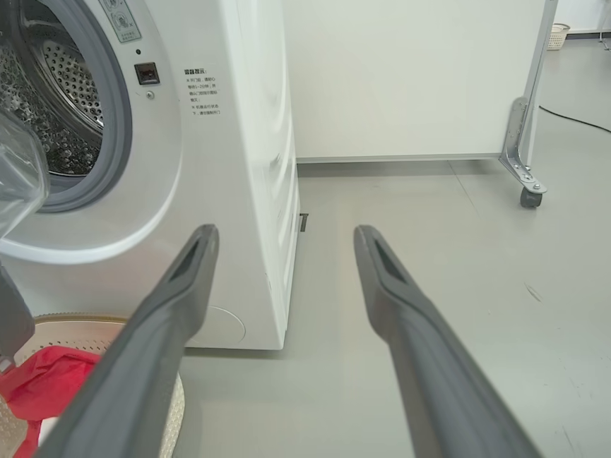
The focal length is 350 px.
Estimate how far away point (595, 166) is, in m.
0.944
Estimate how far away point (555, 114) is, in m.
1.278
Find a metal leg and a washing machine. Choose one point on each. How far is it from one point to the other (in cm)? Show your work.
Metal leg: pixel (531, 194), depth: about 79.1 cm
Washing machine: pixel (117, 44), depth: about 32.5 cm
Offset across the image: about 75.7 cm
Depth offset = 79.1 - 32.5 = 46.6 cm
Straight-line distance = sqrt(offset across the image^2 + depth offset^2) = sqrt(75.7^2 + 46.6^2) = 88.9 cm
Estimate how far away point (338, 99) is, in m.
0.869
